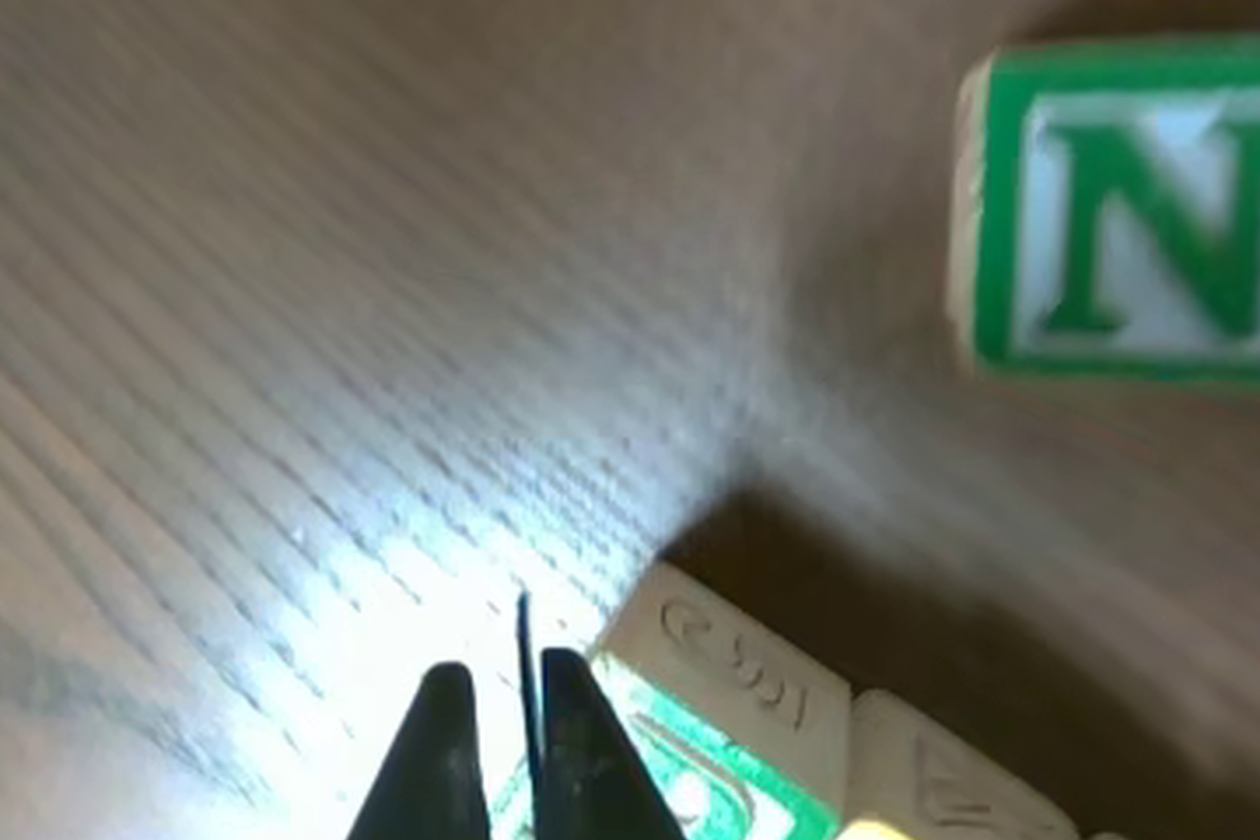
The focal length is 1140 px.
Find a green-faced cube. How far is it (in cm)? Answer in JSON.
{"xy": [1167, 159], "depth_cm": 9.5}
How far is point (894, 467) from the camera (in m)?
0.136
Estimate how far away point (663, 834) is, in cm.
6.5
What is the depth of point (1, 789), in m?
0.193
